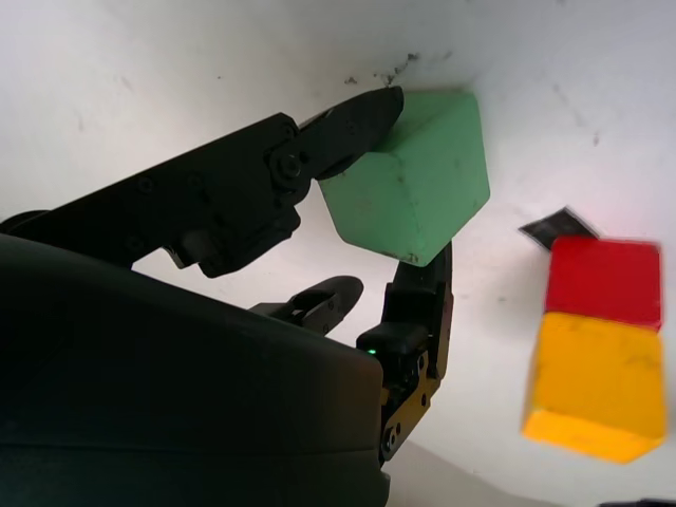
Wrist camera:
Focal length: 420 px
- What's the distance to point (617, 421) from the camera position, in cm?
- Approx. 16.0 cm.
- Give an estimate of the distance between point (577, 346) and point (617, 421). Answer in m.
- Approx. 0.033 m.
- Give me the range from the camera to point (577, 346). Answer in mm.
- Approx. 181 mm.
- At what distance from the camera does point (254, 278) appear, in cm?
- Approx. 43.2 cm.
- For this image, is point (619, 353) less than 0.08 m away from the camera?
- No.
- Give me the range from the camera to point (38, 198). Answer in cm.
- Approx. 46.8 cm.
